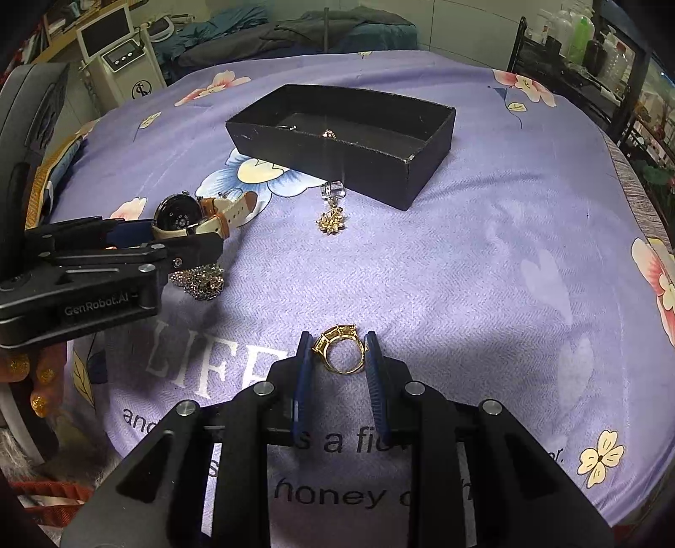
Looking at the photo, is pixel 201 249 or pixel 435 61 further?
pixel 435 61

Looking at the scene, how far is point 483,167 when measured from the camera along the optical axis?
0.180 meters

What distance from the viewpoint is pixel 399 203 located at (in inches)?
6.55

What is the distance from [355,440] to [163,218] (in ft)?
0.599

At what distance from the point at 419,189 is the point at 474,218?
0.145 ft

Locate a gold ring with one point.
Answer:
(341, 347)

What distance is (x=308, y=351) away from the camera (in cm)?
10.6

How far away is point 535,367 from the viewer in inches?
3.94

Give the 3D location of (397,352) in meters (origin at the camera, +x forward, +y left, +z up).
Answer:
(0.122, -0.030, -0.039)

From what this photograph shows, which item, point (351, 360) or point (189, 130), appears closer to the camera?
point (351, 360)

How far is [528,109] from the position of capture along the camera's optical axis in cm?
24.3

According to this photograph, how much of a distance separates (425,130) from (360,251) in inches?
5.43

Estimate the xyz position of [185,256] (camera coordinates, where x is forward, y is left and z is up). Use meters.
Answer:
(0.119, 0.079, 0.008)

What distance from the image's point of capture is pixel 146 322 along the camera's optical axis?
0.489 feet

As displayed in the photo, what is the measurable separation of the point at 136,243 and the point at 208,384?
0.348 feet

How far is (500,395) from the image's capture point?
0.322ft

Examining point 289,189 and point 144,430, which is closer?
point 144,430

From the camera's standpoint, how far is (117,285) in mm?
66
